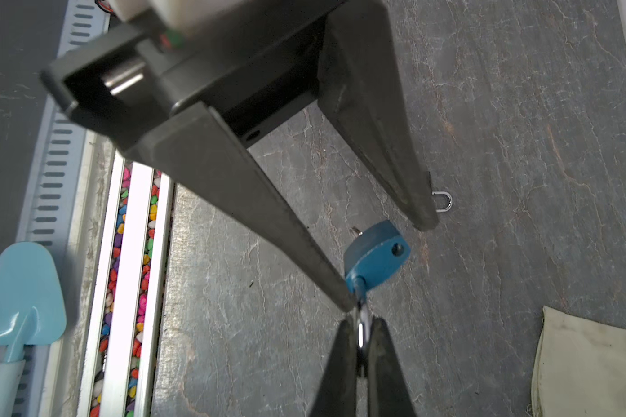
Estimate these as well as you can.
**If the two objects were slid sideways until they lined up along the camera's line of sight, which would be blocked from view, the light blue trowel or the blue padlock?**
the light blue trowel

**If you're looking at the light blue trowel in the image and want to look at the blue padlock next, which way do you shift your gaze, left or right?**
right

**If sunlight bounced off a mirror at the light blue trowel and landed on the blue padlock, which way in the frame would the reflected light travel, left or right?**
right

